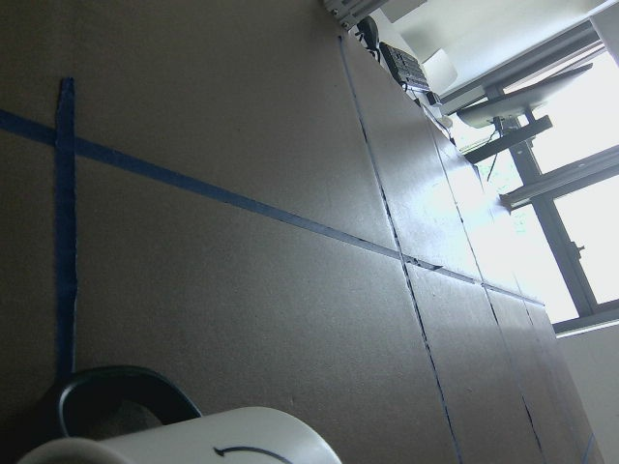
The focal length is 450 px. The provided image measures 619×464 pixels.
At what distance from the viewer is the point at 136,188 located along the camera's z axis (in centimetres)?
24.4

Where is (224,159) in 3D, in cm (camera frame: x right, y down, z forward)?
(-6.0, -5.3, 31.8)

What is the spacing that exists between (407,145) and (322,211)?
1.285 ft

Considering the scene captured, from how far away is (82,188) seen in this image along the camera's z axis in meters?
0.216

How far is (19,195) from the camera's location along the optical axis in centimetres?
18.9

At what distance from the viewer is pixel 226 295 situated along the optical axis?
0.271 meters

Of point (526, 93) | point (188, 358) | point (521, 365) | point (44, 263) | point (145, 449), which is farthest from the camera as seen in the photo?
point (526, 93)

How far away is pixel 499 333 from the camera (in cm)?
80.8

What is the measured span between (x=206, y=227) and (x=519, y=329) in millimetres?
883

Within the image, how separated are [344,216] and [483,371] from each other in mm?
360

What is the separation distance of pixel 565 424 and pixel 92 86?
3.754 ft

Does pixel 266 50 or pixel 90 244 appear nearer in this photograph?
pixel 90 244

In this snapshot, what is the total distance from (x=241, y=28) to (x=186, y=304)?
28.3cm

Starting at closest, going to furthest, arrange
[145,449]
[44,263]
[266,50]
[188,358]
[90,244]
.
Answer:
[145,449] < [44,263] < [90,244] < [188,358] < [266,50]

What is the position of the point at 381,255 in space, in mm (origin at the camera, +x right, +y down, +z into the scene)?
(79, 24, 491)

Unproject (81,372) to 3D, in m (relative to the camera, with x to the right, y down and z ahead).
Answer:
(-0.092, 0.056, 0.181)

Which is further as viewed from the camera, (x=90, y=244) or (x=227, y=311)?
(x=227, y=311)

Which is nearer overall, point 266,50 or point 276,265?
point 276,265

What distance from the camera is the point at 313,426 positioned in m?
0.292

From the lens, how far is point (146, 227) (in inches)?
9.40

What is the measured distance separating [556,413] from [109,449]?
1.080 m

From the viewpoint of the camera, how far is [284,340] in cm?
30.0

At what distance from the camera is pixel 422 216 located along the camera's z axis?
67.3cm
